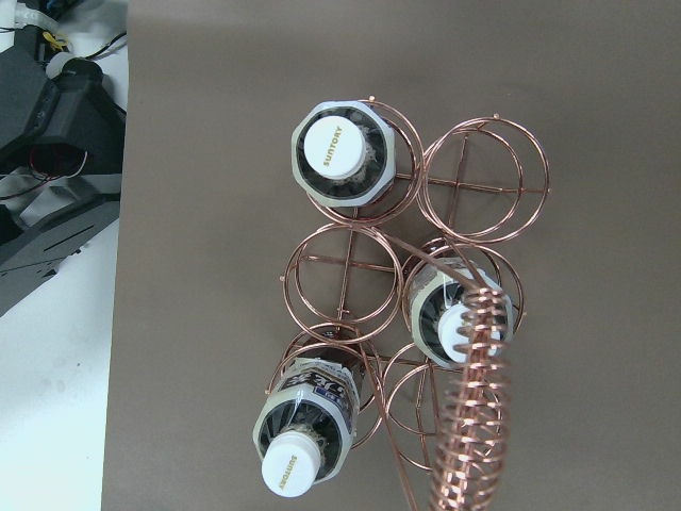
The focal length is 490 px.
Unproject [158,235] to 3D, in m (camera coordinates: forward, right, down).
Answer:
(0.477, -0.176, -0.022)

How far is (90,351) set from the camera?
0.57m

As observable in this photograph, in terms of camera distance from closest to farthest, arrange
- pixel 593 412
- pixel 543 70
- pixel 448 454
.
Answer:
pixel 448 454
pixel 543 70
pixel 593 412

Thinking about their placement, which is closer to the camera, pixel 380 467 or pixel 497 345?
pixel 497 345

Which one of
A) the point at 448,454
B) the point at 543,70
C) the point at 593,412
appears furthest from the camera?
the point at 593,412

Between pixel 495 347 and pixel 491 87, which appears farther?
pixel 491 87

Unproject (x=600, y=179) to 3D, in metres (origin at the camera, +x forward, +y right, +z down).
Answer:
(0.451, 0.237, -0.072)

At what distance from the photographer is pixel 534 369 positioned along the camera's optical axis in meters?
0.48

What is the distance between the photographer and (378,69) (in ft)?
1.47

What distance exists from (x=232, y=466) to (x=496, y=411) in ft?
1.12

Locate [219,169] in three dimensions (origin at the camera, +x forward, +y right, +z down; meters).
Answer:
(0.466, -0.114, -0.083)

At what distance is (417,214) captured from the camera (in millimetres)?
463

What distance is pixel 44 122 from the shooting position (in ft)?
1.40

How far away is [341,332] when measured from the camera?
0.47m

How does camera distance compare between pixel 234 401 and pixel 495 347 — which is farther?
pixel 234 401

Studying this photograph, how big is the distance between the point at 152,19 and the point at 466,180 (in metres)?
0.32

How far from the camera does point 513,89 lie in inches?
17.48

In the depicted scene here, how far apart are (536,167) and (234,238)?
28.9 cm

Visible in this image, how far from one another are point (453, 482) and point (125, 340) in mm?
366

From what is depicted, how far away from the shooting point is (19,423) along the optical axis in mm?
589

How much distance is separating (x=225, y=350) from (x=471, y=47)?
0.37 metres

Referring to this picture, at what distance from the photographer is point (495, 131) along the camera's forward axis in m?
0.45

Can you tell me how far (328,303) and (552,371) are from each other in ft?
0.74
